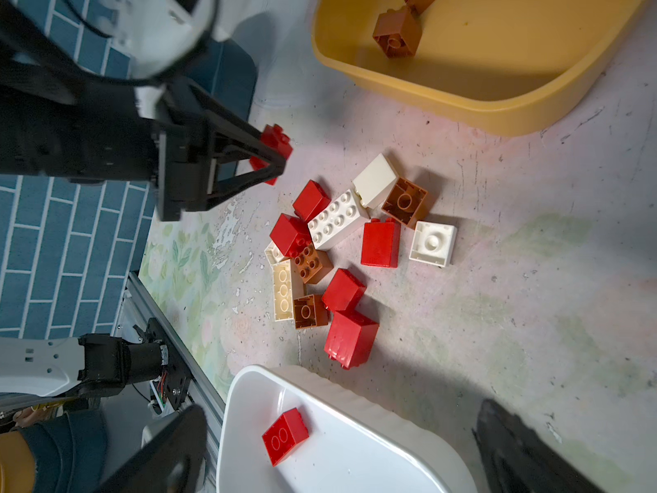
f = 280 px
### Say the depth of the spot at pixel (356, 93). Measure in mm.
Approximately 321mm.

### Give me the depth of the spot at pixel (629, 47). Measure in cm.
Approximately 18.0cm.

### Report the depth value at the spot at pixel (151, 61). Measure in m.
Approximately 0.157m.

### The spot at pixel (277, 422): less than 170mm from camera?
Nope.

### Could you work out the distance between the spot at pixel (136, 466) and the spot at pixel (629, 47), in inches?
Approximately 12.5in.

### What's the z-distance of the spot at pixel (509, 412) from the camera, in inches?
Approximately 7.6in.

